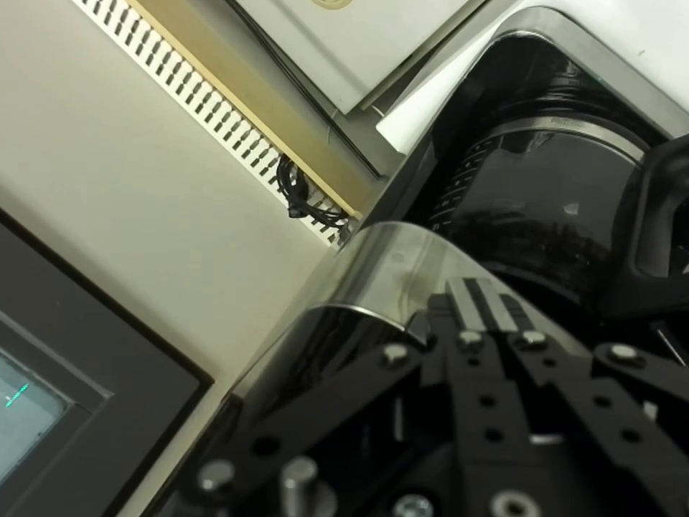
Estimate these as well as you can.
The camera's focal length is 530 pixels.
What distance is the point at column 199, row 227 from the camera at?

514 mm.

What distance is the point at column 353, row 480 from the camera at?

105 mm.

What distance is the point at column 22, row 118 from the camera at?

453 mm.

What distance is the point at column 458, row 369 from the camera at?

114 mm.

What distance is the point at column 537, row 171 from the camera at?

291 mm.

What distance is the point at column 127, row 370 from the camera at?

422 mm.

